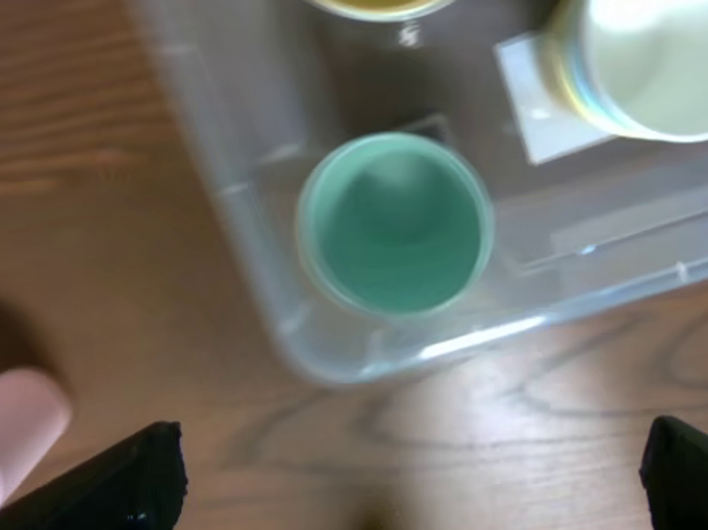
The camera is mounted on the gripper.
Ignoring sideways offset, the pale yellow cup at (383, 5) is ahead of the fingertips along the gripper's axis by 7.5 inches.
Ignoring sideways offset, the container at (639, 216) is ahead of the fingertips along the gripper's axis by 9.1 inches.
For the TCP to aim directly at the pale yellow cup at (383, 5), the required in-plane correction is 0.3 inches left and 3.0 inches up.
To reach the container at (639, 216), the hand has to go right.
